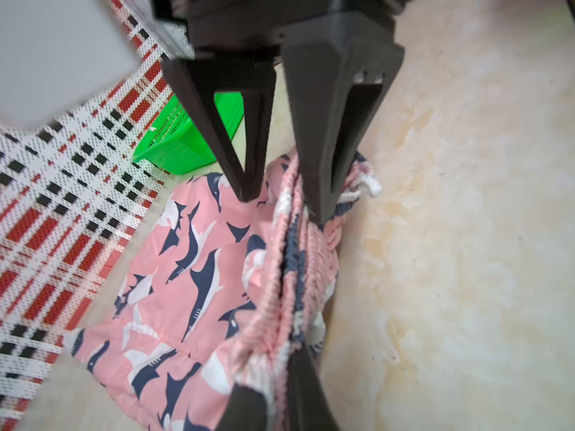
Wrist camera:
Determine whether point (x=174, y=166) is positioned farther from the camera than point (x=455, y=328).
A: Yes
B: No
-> A
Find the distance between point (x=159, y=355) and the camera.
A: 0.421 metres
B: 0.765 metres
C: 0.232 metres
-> C
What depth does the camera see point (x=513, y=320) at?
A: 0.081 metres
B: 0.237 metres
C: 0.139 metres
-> C
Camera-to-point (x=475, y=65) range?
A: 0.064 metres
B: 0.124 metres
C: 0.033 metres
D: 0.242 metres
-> D
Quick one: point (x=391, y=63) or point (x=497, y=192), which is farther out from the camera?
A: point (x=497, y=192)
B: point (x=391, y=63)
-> A
